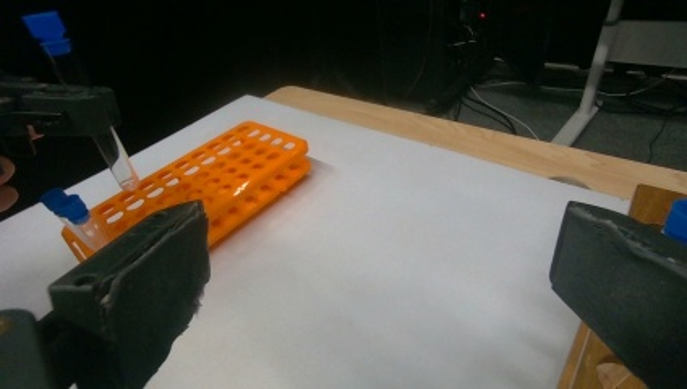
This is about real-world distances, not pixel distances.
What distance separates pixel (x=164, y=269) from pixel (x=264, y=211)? 33.1 cm
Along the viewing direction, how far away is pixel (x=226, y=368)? 26.1 cm
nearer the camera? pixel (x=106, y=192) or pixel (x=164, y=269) pixel (x=164, y=269)
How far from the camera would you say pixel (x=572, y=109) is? 159.3 cm
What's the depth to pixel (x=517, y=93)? 179.2 cm
